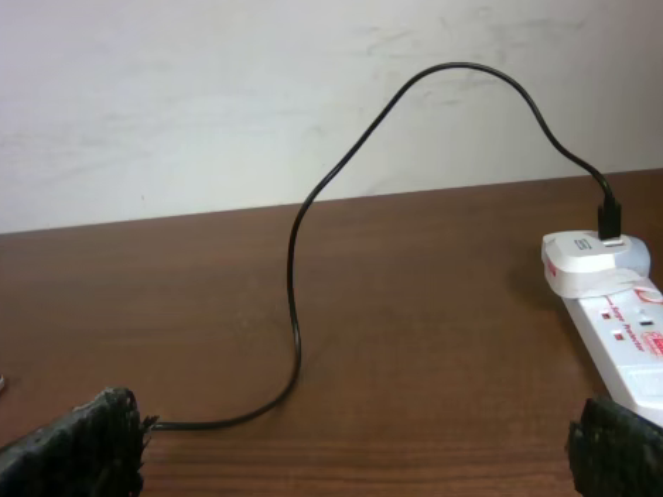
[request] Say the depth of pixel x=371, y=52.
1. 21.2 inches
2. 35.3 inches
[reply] 1.
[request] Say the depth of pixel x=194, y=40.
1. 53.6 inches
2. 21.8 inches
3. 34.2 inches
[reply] 2.
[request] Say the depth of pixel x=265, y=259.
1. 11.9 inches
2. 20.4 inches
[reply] 2.
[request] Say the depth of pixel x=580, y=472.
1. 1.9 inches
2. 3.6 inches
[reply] 2.
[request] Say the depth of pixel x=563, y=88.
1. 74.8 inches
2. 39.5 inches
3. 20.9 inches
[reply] 3.
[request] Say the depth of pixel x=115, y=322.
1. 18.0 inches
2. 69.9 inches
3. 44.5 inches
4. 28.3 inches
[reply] 1.
